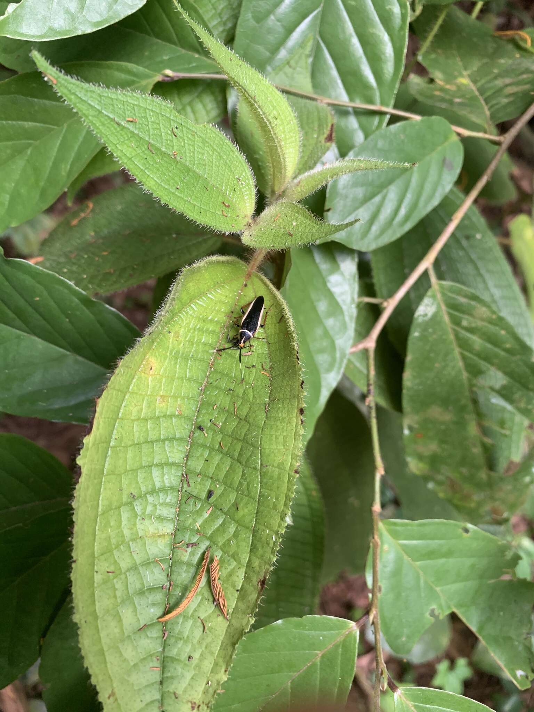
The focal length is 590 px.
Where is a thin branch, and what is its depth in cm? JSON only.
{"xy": [328, 101], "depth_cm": 15.5}
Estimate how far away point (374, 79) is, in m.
0.158
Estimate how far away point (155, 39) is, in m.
0.158
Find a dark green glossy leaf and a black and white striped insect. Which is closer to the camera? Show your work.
Dark green glossy leaf: pixel (322, 317), depth ≈ 15.7 cm
Black and white striped insect: pixel (248, 325), depth ≈ 12.2 cm
Depths: 12.2 < 15.7
Closer: black and white striped insect
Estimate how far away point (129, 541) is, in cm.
10.4
